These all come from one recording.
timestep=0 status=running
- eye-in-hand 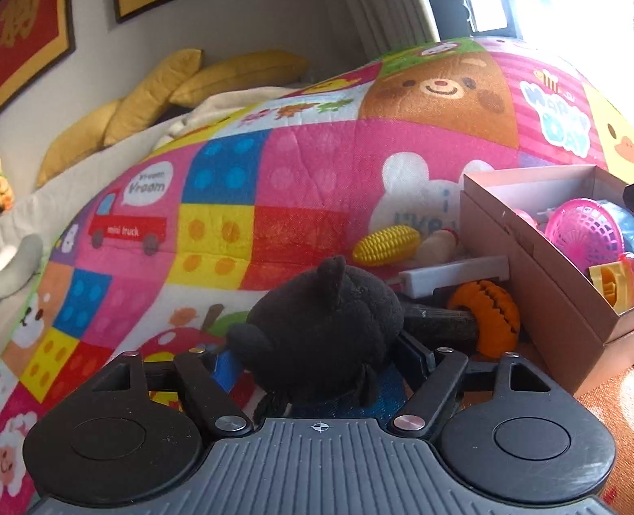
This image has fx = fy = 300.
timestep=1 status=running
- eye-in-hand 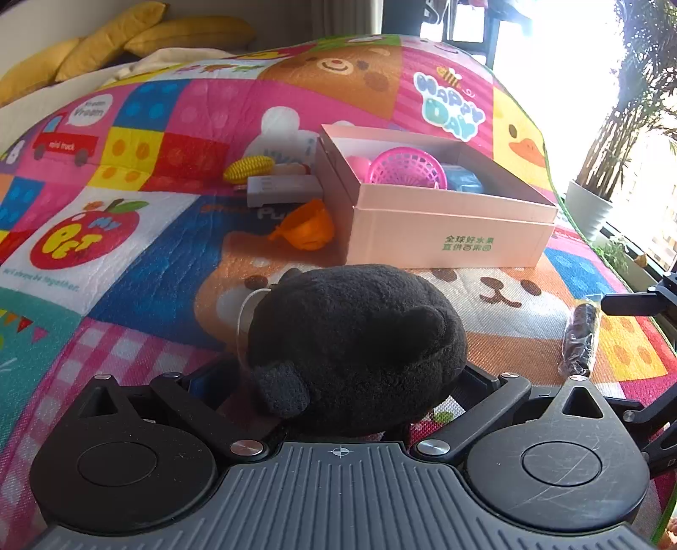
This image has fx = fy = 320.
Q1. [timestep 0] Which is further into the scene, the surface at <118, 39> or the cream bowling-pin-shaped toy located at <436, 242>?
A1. The surface at <118, 39>.

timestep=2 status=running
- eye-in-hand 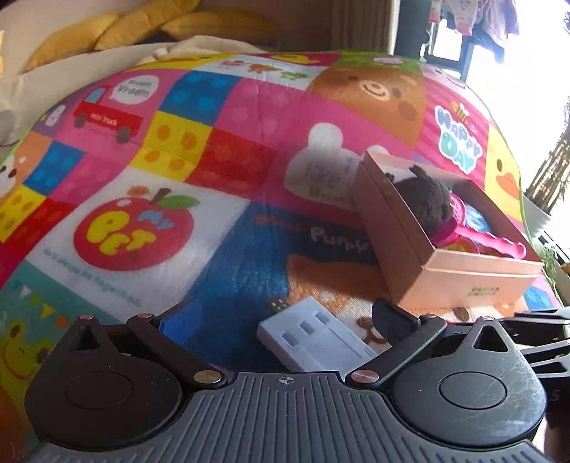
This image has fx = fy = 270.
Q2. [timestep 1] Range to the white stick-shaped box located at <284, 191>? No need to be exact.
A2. ~12 inches.

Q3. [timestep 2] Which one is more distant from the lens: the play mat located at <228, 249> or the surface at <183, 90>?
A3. The surface at <183, 90>.

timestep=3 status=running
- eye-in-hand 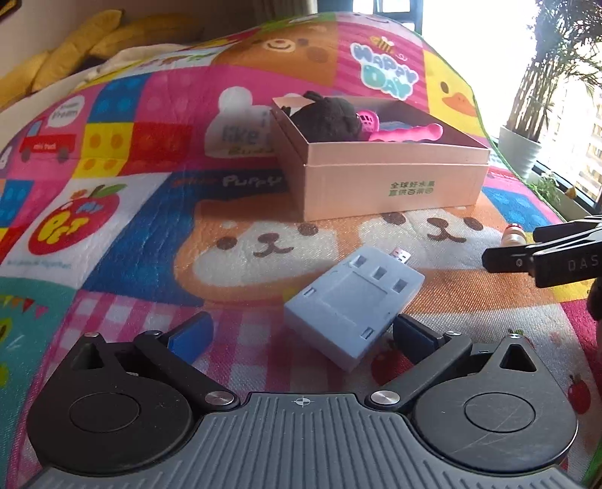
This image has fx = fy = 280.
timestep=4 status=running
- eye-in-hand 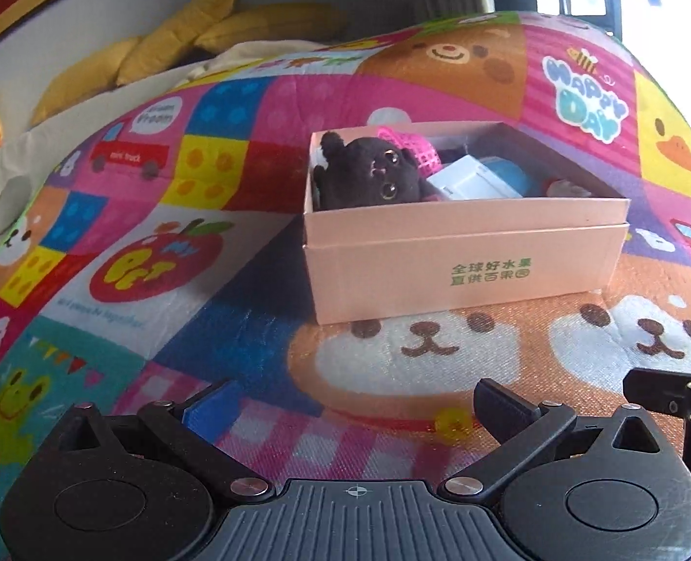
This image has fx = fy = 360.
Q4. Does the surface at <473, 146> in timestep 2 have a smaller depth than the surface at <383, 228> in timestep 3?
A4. No.

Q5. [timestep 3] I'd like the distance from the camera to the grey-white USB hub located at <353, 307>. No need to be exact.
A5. ~6 inches.

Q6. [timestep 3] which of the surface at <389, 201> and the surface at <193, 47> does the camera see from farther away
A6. The surface at <193, 47>.

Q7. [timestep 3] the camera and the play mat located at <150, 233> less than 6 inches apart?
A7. No.

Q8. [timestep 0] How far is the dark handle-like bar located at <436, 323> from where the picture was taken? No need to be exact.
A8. ~7 inches.

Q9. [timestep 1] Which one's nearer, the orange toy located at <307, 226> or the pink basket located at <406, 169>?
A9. The orange toy.

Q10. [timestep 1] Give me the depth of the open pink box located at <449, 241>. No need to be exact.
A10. ~9 inches.

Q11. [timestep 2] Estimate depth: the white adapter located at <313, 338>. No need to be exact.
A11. ~6 inches.

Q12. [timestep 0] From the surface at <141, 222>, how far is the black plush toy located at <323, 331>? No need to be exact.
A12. ~12 inches.

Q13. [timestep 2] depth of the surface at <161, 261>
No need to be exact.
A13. ~8 inches.

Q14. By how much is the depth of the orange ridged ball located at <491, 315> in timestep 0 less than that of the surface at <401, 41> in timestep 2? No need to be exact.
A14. 22 inches.

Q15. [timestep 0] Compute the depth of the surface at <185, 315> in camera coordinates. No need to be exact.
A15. ~10 inches.

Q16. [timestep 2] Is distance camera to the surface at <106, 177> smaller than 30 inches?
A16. Yes.

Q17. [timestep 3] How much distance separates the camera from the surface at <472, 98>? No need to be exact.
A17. ~19 inches.

